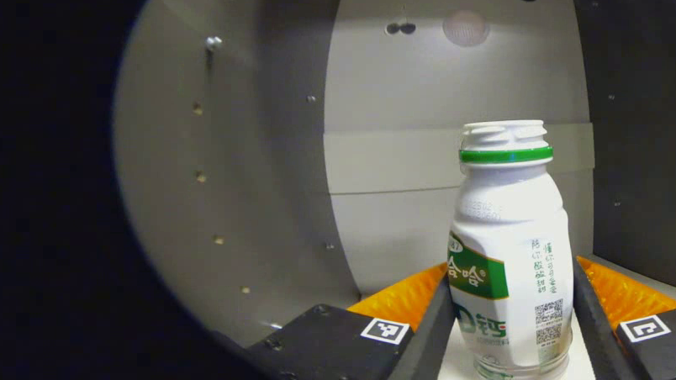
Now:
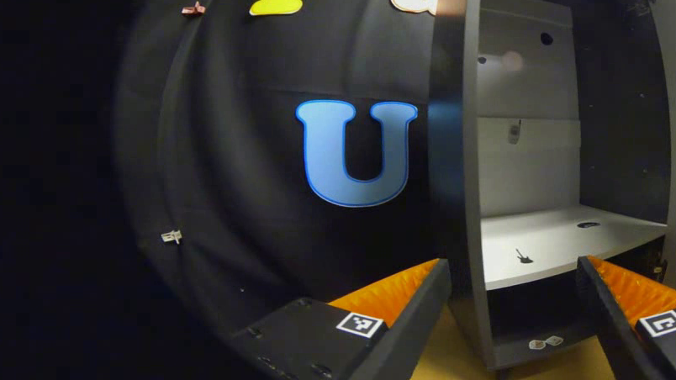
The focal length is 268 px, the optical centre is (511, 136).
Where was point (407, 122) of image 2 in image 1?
hidden
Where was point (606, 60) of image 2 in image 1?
[629, 19]
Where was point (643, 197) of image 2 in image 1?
out of view
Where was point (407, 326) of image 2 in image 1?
on the gripper
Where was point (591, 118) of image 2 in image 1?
[610, 115]
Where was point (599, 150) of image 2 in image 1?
[626, 171]
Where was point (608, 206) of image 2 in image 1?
[639, 258]
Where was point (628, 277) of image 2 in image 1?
on the gripper
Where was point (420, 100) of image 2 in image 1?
hidden
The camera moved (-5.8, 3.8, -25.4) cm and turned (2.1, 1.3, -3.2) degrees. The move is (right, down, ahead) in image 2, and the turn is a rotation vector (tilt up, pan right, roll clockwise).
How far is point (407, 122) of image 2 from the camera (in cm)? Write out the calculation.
In image 1: hidden, so can't triangulate
Estimated depth ≈ 66.1 cm
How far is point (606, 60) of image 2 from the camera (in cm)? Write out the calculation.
In image 1: (629, 19)
Lens distortion: too large to triangulate
Estimated depth ≈ 57.5 cm
